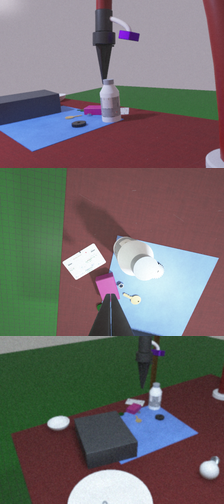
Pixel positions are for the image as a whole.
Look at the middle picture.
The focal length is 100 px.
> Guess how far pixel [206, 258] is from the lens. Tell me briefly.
250 mm or so.
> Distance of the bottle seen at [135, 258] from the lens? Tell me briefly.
Estimated at 117 mm.
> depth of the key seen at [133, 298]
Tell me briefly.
About 258 mm from the camera.
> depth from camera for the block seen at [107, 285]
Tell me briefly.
About 222 mm.
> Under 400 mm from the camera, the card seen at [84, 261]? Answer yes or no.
yes
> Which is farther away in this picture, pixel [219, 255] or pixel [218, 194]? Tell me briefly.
Looks like pixel [219, 255].
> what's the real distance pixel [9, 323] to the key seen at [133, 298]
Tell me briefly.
Roughly 1655 mm in a straight line.
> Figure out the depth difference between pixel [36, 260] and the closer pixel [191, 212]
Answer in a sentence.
Pixel [36, 260] is 750 mm farther back.
